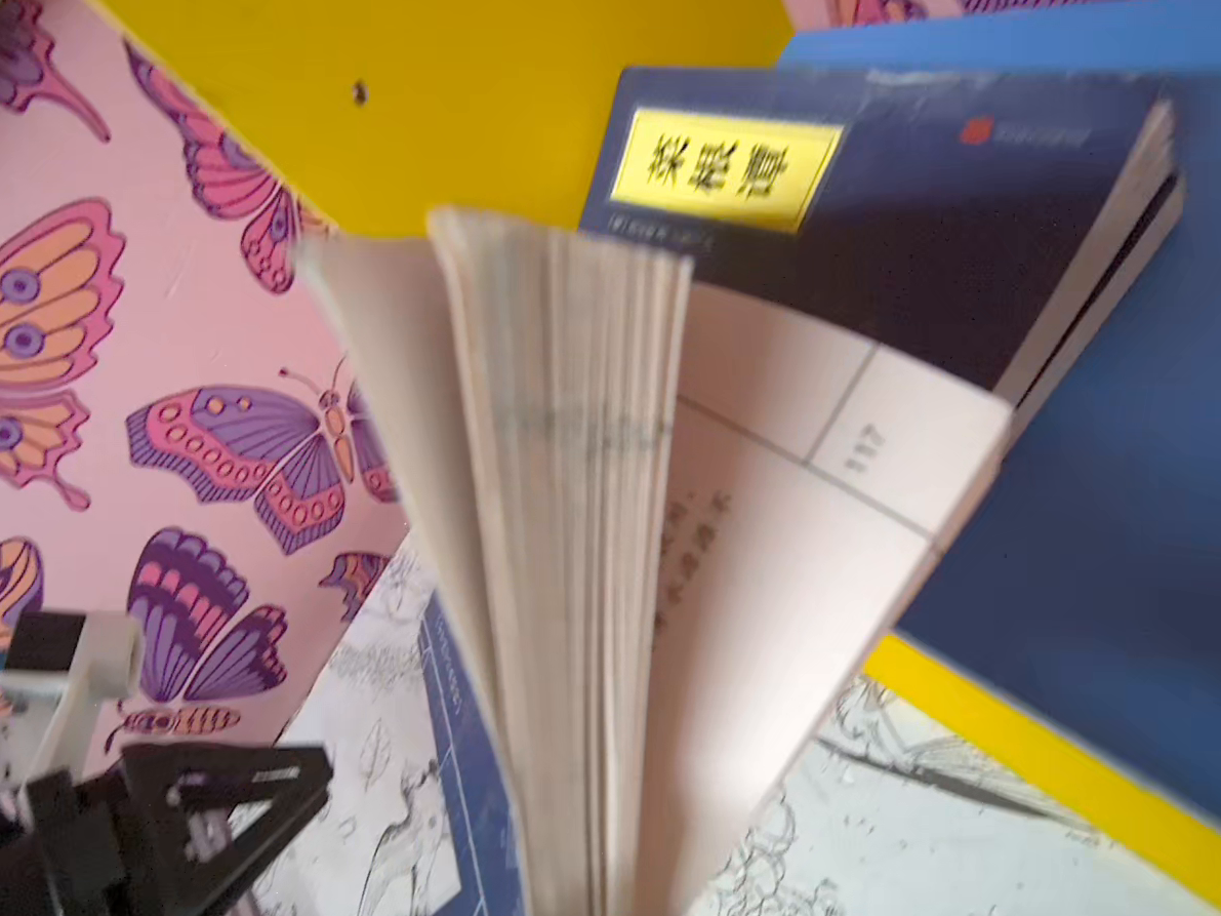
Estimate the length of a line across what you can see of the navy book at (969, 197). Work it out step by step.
Real span: about 17.4 cm
Edges: (657, 68), (1139, 267)
Apparent span = sqrt((1139 - 657)^2 + (267 - 68)^2) = 521 px
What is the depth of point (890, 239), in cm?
19.4
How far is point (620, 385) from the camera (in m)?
0.08
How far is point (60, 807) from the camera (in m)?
0.25
